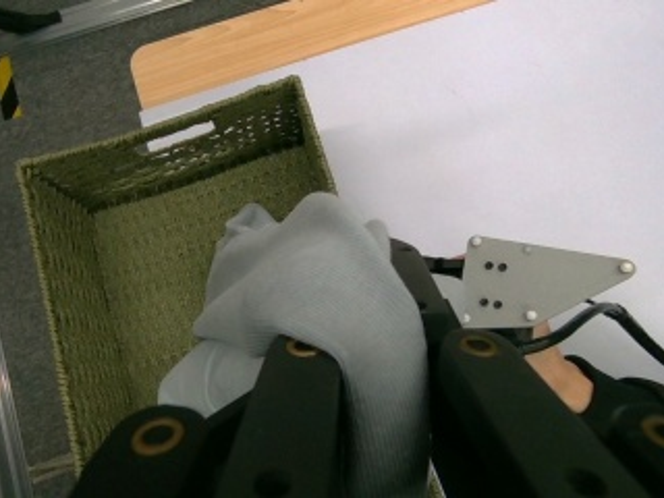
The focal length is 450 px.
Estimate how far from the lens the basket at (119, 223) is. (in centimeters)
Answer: 48.5 cm
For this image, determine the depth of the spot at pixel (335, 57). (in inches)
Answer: 20.8 in
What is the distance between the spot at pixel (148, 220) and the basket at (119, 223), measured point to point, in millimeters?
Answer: 32 mm
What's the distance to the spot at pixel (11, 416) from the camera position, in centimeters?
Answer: 107.8 cm
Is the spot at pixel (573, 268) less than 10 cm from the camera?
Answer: no
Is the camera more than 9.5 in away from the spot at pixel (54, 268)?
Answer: yes
